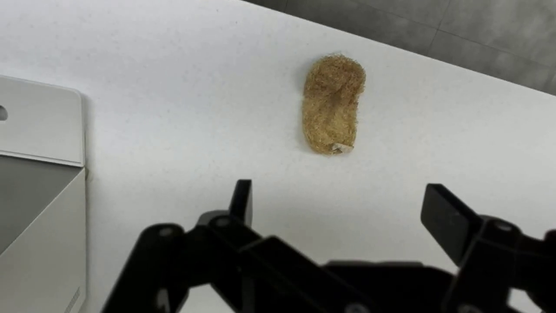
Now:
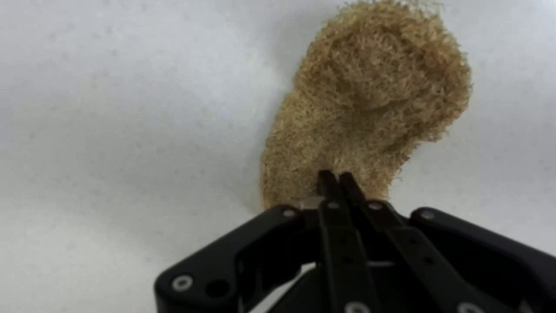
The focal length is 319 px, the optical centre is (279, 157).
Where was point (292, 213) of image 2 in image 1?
on the gripper
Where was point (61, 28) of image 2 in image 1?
[197, 168]
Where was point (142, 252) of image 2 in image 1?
hidden
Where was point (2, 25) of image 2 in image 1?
[177, 175]
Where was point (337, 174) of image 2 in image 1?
moved
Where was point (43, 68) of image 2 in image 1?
[194, 183]
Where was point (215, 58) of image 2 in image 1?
[252, 155]
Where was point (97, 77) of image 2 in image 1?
[214, 178]
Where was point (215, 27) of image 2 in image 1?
[249, 146]
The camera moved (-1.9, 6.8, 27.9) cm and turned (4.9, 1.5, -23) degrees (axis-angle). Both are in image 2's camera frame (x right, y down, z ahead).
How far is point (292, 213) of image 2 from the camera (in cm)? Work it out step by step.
Match in image 1: it moves with the camera, so can't triangulate
Estimated depth ≈ 12.0 cm
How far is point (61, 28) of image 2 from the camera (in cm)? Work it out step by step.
Match in image 1: (197, 168)
Lens distortion: small
Corrected for the turn = (197, 168) rotated by (-4.9, -1.5, 23) degrees = (185, 160)
Shift in y = 160 − 28 = 132 px
Pixels from centre = 160 − 157 = 3 px
Depth = (focal length × move down − pixels from centre × move ahead) / shift = (319 × 6.8 − 3 × 27.9) / 132 = (2169.2 − 83.7) / 132 = 2085.5 / 132 = 15.8 cm
